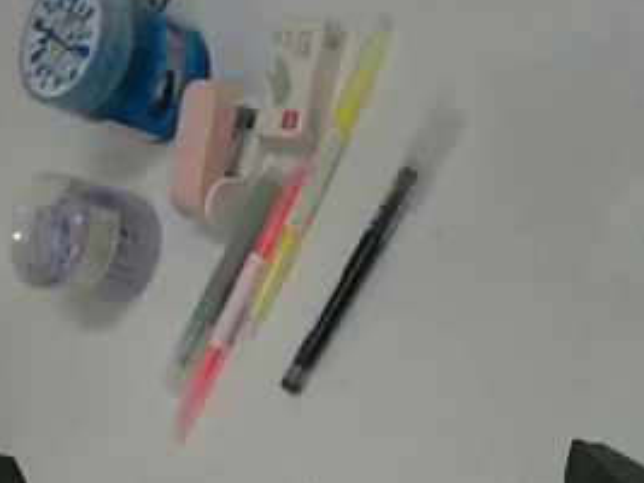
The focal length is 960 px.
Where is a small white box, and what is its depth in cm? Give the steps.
Location: (307, 44)
Edge pixels: (286, 142), (313, 19)
Apparent span = sqrt((313 - 286)^2 + (142 - 19)^2) = 126 px
Real span ≈ 5.6 cm
Depth = focal length * real span / apparent span = 960 * 5.6 / 126 = 42.7 cm
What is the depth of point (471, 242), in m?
0.38
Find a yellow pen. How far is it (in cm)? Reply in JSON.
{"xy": [372, 56], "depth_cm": 42.0}
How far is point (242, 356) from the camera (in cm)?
45.2
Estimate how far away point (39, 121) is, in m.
0.57
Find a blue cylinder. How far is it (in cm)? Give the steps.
Location: (104, 56)
Edge pixels: (84, 116), (139, 6)
Apparent span = sqrt((139 - 84)^2 + (116 - 6)^2) = 123 px
Real span ≈ 5.7 cm
Depth = focal length * real span / apparent span = 960 * 5.7 / 123 = 44.5 cm
